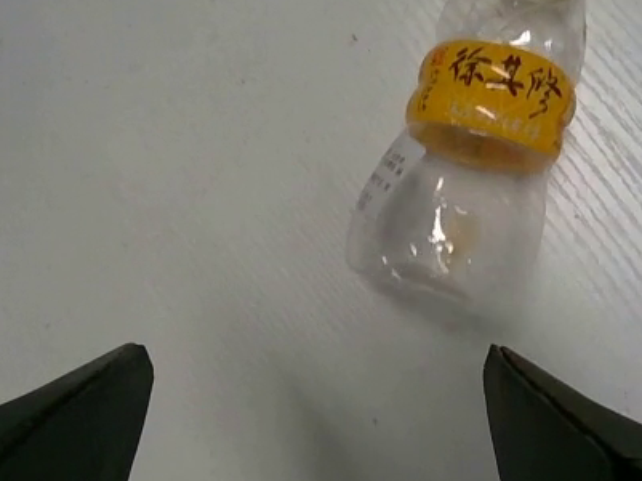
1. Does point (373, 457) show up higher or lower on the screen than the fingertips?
In the photo, point (373, 457) appears lower than the fingertips.
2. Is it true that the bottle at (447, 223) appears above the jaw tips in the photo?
Yes.
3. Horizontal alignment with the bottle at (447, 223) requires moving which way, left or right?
Looks like right.
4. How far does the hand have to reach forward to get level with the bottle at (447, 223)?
10.4 cm forward.
